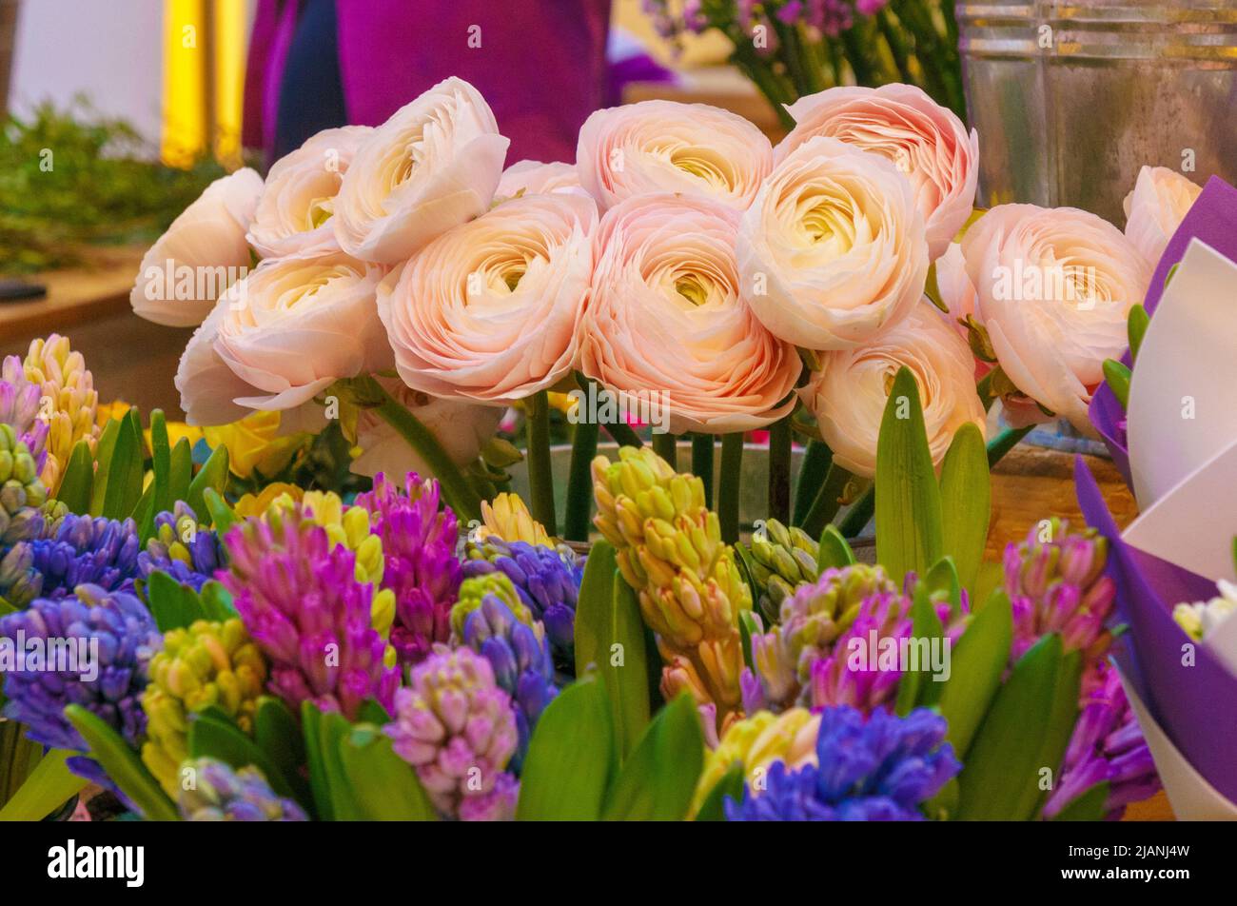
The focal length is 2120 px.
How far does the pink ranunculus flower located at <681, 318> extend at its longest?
roughly 3.4 inches
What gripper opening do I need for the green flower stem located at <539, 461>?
roughly 0.3 inches
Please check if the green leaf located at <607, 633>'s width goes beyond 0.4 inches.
yes
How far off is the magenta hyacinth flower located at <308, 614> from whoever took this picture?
roughly 22.4 inches
